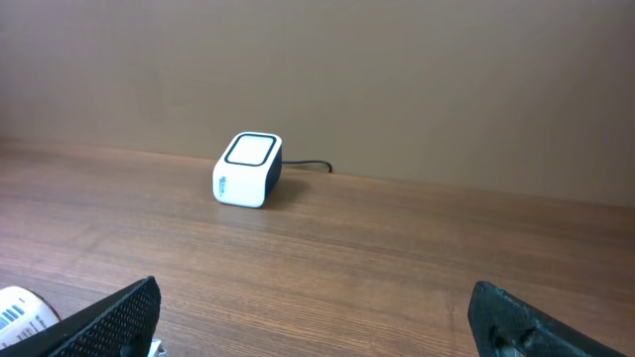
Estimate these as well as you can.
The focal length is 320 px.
Input: What's the depth to the point at (x=181, y=140)? Roughly is fine.
Output: 70 cm
Input: What's the depth to the point at (x=536, y=21)? Roughly is fine.
Output: 47 cm
Input: What's the depth to the point at (x=426, y=118)? Roughly is fine.
Output: 56 cm
Input: What's the depth to the point at (x=578, y=31)? Roughly is fine.
Output: 46 cm
